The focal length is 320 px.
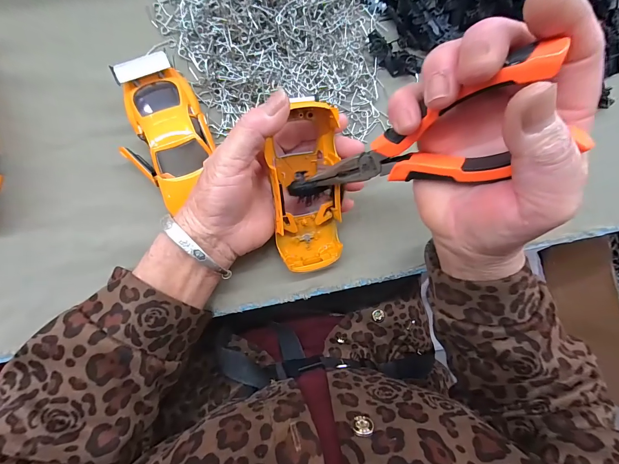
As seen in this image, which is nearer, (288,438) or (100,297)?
(288,438)

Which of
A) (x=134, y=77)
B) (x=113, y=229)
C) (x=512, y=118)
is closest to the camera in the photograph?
(x=512, y=118)

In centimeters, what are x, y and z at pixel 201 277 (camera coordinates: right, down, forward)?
(-7.9, 3.3, 23.0)

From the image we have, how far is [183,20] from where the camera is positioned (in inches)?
10.54

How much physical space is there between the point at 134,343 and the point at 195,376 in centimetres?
13.2

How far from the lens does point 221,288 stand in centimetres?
27.5

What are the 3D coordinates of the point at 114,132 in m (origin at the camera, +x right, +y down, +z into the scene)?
(-0.172, -0.088, 0.279)

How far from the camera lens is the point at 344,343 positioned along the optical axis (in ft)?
1.106

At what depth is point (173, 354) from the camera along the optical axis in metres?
0.234

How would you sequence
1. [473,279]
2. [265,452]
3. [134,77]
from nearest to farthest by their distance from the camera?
[265,452], [473,279], [134,77]

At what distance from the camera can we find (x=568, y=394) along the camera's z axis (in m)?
0.235

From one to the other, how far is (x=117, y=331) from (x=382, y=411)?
0.186m

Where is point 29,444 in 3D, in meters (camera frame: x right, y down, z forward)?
(-0.164, 0.125, 0.185)

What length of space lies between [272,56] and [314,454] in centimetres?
29.3

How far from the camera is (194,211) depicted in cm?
21.2

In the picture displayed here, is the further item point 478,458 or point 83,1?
point 83,1

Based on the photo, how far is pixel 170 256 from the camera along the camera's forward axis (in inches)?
8.59

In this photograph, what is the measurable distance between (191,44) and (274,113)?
0.470ft

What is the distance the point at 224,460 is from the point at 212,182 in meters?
0.162

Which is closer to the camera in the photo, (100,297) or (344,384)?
(100,297)

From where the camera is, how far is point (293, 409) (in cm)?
21.0

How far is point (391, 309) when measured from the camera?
39.2 cm

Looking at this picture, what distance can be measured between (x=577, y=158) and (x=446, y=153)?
6.4 cm
